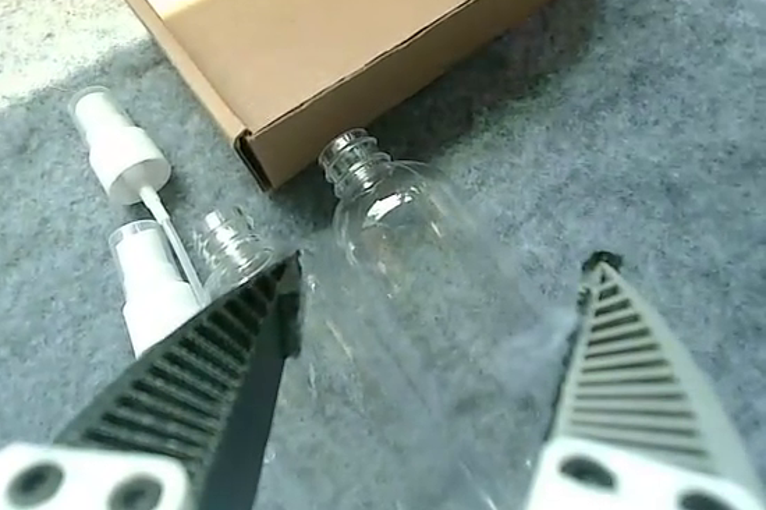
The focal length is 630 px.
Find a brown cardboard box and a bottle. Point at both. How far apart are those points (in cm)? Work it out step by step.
Brown cardboard box: pixel (302, 9), depth ≈ 23.9 cm
Bottle: pixel (470, 343), depth ≈ 18.9 cm
Difference in the image plane ≈ 12.5 cm
Depth difference = 23.9 − 18.9 = 5.0 cm
Straight-line distance = √(difference in the image plane² + depth difference²) = √(12.5² + 5.0²) = 13.5 cm
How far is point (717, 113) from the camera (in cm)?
20.3
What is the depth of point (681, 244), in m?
0.190
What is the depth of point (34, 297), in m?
0.214
